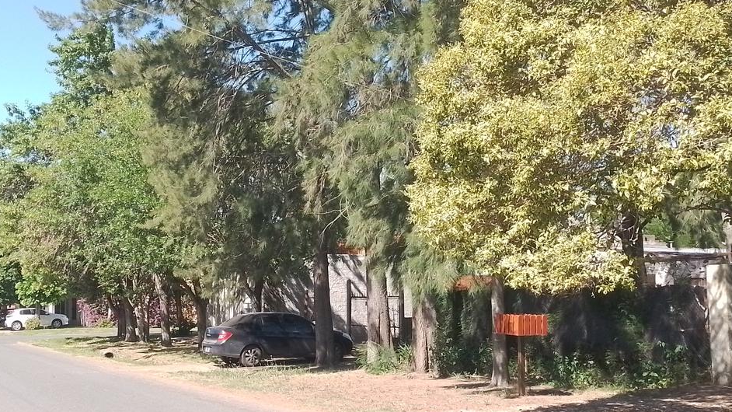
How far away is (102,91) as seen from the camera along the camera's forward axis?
4087 cm

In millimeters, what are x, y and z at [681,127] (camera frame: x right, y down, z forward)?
(2936, -730, 9194)

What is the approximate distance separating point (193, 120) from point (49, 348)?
60.3 feet

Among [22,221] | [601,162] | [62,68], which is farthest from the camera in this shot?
[62,68]

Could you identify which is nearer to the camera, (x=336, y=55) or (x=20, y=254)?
(x=336, y=55)

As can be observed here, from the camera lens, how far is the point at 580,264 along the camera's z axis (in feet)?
32.3

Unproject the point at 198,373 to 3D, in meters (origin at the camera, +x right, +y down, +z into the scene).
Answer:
(-4.06, 4.05, 22.91)

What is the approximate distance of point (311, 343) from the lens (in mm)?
25613

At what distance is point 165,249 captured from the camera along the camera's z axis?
27348 mm

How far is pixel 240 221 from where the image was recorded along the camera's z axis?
71.4 ft

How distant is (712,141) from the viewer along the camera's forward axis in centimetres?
898

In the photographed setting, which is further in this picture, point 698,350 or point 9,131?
point 9,131

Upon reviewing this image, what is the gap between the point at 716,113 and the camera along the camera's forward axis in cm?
891

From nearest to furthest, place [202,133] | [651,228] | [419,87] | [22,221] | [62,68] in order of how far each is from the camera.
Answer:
[419,87], [202,133], [651,228], [22,221], [62,68]

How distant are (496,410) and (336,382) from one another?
19.1 ft

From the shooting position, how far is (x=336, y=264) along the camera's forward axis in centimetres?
3498

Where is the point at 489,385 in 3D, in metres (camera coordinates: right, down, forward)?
(2.32, 3.40, 18.17)

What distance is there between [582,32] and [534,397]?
316 inches

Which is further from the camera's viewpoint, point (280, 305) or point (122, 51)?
point (280, 305)

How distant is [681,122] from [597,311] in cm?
924

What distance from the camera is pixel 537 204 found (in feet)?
32.9

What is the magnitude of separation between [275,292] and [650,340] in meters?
20.7

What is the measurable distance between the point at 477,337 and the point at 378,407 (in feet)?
15.9
